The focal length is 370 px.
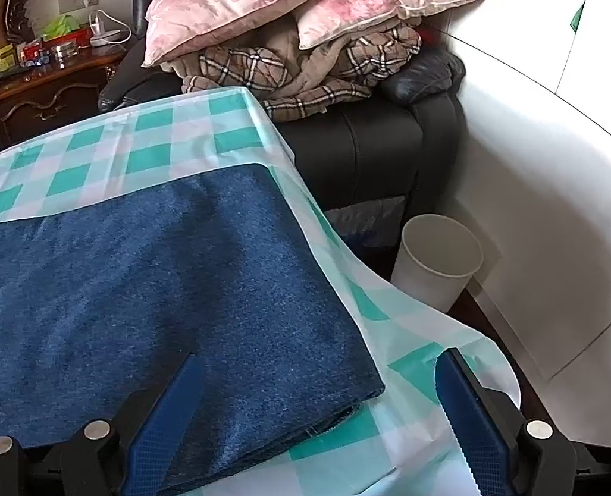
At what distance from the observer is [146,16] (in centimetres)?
87.0

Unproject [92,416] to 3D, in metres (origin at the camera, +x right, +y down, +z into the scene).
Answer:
(-0.124, 0.095, 0.169)

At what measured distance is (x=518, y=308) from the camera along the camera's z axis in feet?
2.790

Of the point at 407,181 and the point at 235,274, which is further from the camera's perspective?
the point at 407,181

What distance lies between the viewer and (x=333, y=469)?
0.607ft

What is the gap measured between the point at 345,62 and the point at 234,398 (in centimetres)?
76.7

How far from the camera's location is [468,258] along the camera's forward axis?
3.025 feet

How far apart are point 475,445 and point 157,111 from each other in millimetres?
566

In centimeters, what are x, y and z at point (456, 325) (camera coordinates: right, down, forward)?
(14.2, 7.3, 31.9)

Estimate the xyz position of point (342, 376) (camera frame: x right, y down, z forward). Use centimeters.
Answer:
(1.9, 6.7, 18.2)

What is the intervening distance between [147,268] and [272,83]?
61.9cm

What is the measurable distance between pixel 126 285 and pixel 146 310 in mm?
27

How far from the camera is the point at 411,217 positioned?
99.0 centimetres

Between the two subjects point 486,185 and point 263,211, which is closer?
point 263,211

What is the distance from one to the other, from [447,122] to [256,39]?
507mm

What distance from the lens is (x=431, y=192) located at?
949 millimetres

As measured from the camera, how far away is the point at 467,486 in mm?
269

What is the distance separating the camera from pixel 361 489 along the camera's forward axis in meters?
0.178

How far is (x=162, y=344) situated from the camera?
20.2 centimetres

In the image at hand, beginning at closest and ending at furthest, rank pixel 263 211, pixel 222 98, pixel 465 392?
pixel 465 392 < pixel 263 211 < pixel 222 98

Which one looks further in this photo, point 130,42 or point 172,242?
point 130,42

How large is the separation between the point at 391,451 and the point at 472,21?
38.04 inches

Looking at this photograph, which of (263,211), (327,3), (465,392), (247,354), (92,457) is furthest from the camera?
(327,3)
